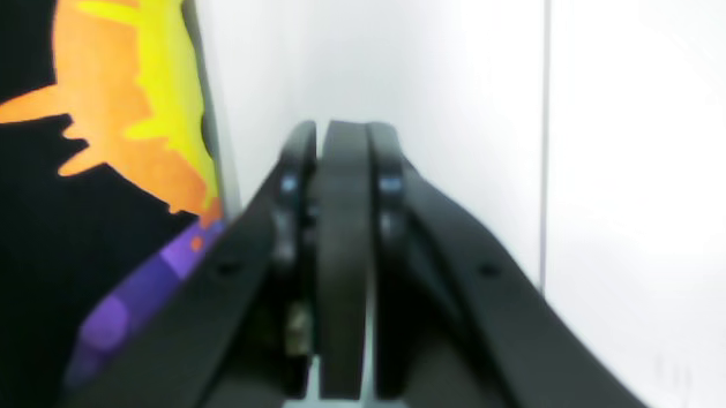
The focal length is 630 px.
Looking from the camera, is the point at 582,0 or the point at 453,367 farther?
the point at 582,0

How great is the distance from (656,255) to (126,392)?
0.141 meters

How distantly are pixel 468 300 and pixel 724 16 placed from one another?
0.416ft

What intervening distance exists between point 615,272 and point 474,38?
7.3 centimetres

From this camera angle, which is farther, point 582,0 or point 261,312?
point 582,0

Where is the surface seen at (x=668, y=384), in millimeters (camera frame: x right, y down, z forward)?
(79, 47, 162)

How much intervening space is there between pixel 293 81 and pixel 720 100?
114 millimetres

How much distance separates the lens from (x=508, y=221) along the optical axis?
0.173 metres

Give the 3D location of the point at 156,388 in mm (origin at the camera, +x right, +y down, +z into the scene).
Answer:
(-22, 19, 65)

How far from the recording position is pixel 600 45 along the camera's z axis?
0.547 ft

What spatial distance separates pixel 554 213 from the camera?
0.170m

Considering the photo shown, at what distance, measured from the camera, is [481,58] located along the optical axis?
0.572 ft

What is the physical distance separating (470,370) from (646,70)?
0.394 feet

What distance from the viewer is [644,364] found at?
164mm

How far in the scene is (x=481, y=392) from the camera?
7.1 centimetres

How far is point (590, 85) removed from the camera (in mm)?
167

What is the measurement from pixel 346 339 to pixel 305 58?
115 mm

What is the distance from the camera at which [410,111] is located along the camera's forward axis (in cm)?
17.9

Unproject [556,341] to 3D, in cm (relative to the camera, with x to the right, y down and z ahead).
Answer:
(2.2, 1.6, 7.2)

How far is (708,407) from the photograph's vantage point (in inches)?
6.30
